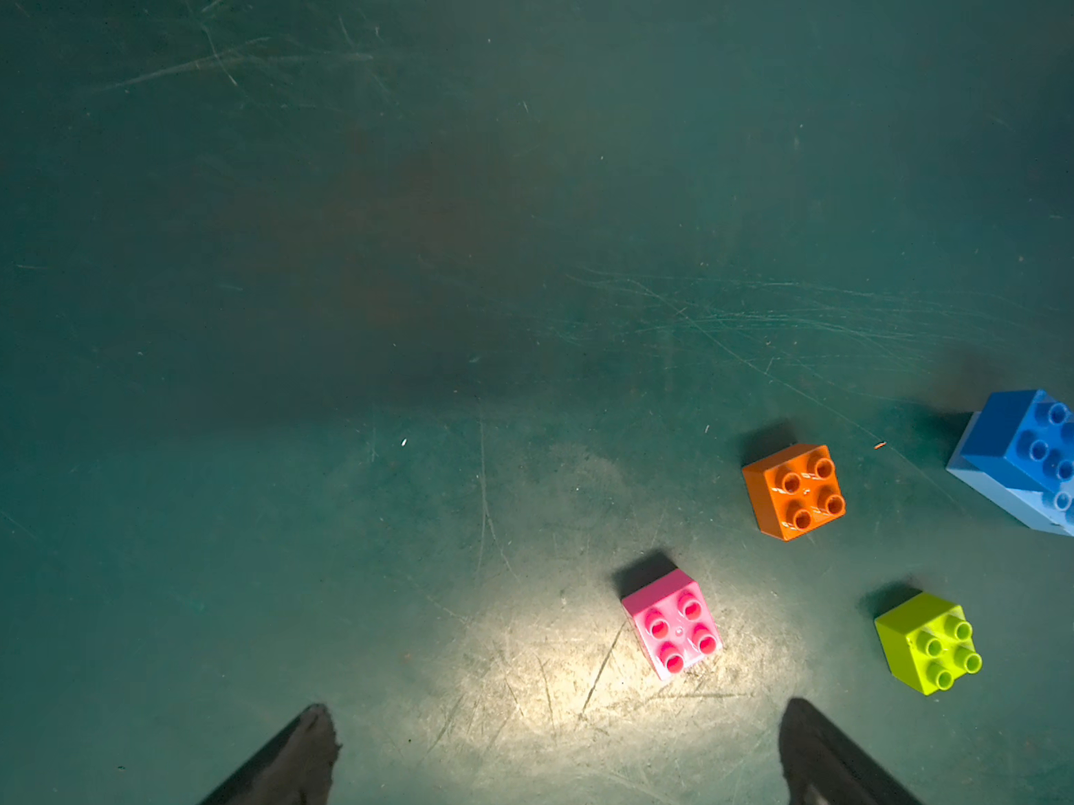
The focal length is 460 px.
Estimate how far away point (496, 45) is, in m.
0.19
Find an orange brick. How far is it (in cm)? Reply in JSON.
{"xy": [795, 496], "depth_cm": 20.1}
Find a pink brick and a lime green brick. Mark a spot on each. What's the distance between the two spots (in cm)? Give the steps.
Pink brick: at (667, 608), depth ~ 19.5 cm
Lime green brick: at (924, 631), depth ~ 21.6 cm
Gap in the image plane ~ 12.7 cm
Depth gap = 21.6 - 19.5 = 2.1 cm
Total distance = sqrt(gap in the image plane**2 + depth gap**2) = sqrt(12.7**2 + 2.1**2) = 12.9 cm
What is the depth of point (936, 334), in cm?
22.5
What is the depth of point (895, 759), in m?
0.24
